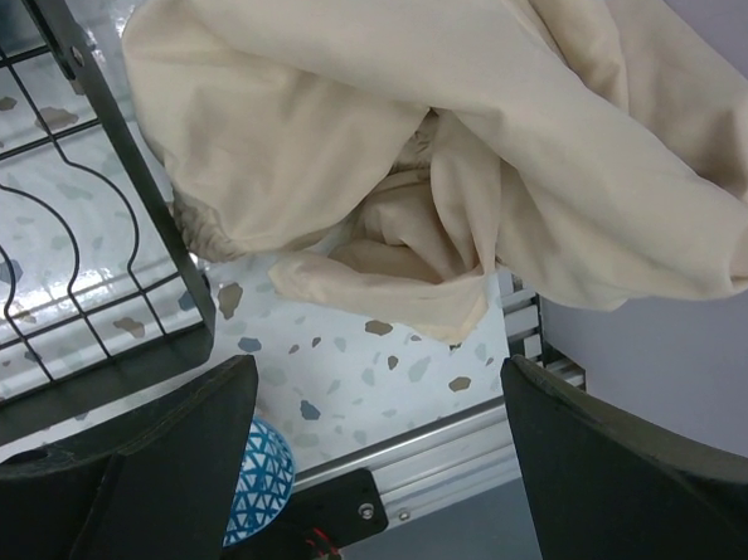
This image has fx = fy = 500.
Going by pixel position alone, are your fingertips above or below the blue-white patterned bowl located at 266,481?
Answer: In the shot, the fingertips are above the blue-white patterned bowl located at 266,481.
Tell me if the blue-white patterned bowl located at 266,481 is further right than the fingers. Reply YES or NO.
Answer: NO
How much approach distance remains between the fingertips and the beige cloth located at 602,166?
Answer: The beige cloth located at 602,166: 7.3 cm.
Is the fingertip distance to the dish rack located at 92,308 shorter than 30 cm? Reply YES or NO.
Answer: YES
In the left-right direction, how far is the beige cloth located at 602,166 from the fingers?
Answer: Estimate: 8.3 cm right.
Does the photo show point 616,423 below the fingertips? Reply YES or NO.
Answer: YES.
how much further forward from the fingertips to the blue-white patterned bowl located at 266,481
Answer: Roughly 4.5 cm ahead of the tips.
